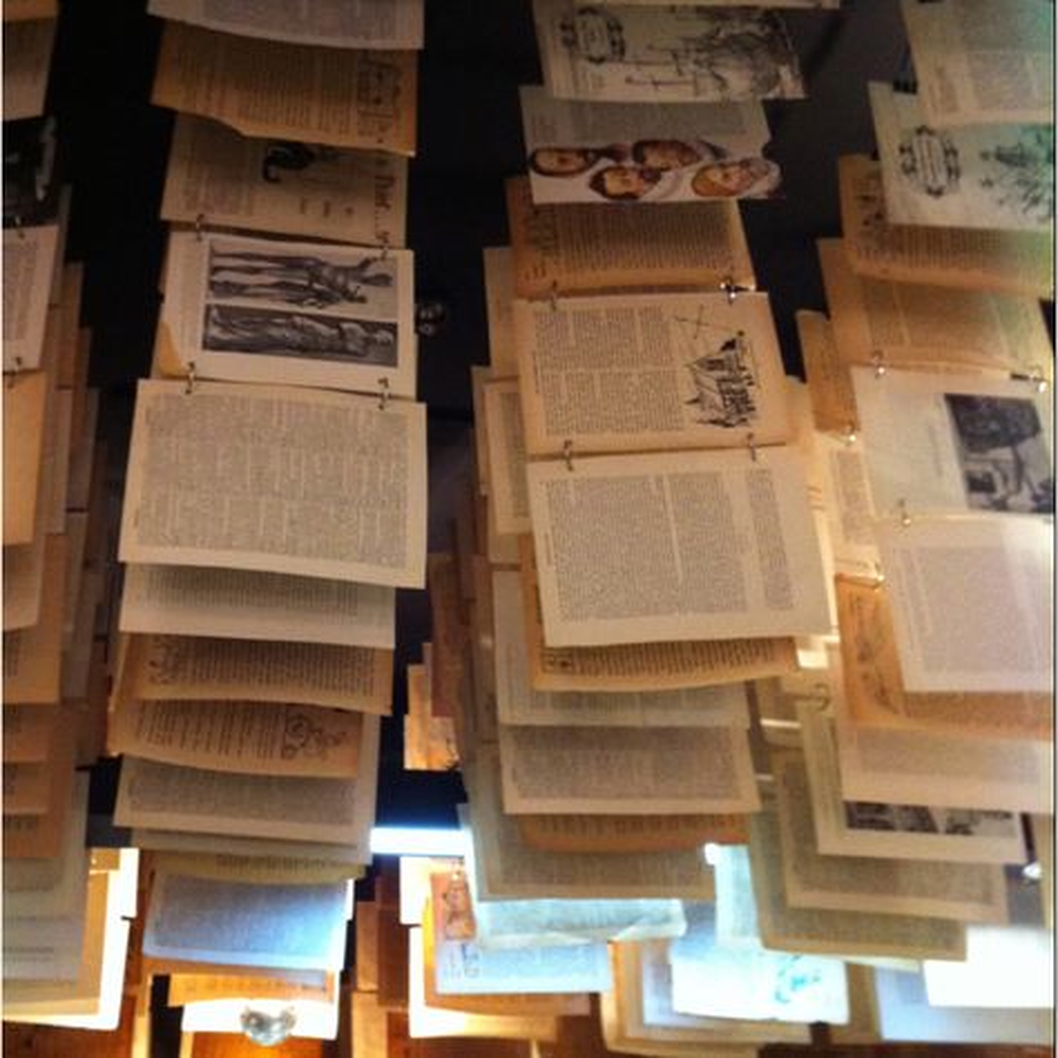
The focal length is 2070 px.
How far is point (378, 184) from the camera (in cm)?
172.2
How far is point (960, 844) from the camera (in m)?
1.82
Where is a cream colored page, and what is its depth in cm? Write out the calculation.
Pixel: (275, 507)
Endpoints: (130, 467), (425, 498)
Size in the image = √((425 - 130)² + (498 - 467)²) = 297 px
True size ≈ 22.5 cm
Distance = focal length × true size / size in the image = 2070 × 22.5 / 297 = 156.8 cm
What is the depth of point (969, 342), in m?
1.79
